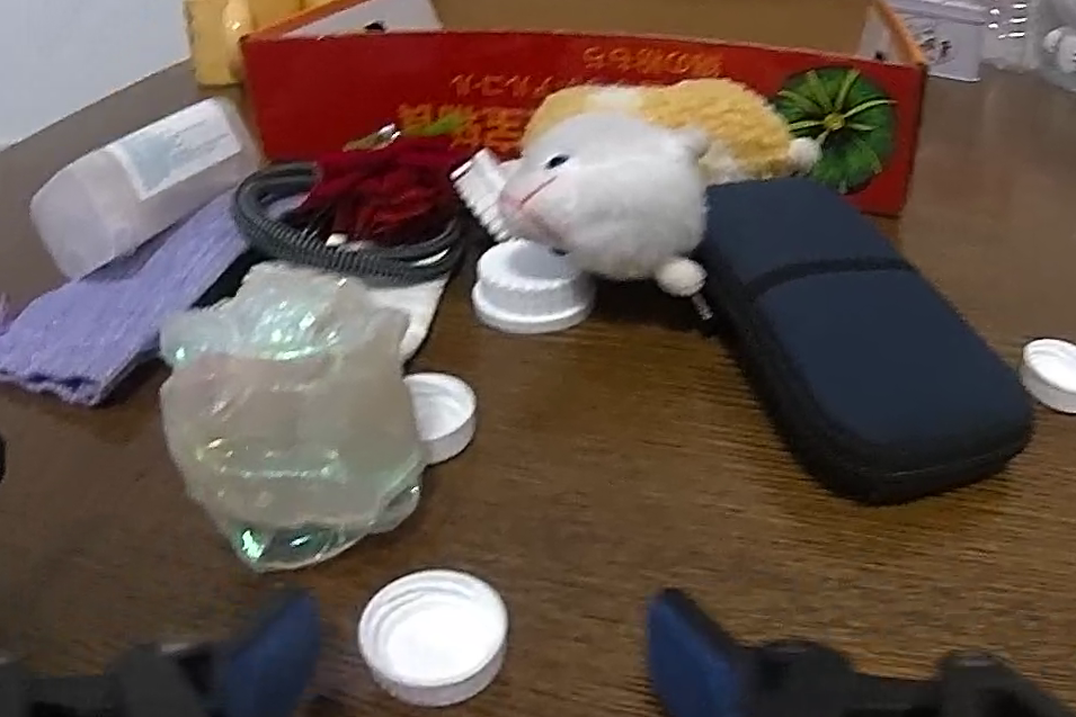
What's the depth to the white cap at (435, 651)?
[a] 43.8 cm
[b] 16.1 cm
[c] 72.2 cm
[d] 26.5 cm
b
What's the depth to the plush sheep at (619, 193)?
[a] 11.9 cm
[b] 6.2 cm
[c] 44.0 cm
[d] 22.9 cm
d
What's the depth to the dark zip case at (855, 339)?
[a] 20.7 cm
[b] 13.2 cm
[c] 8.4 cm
a
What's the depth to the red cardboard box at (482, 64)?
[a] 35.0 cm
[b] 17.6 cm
a
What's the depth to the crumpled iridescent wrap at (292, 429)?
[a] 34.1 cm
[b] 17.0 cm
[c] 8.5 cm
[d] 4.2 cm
b
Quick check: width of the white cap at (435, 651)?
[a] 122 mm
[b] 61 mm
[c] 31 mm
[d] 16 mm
c
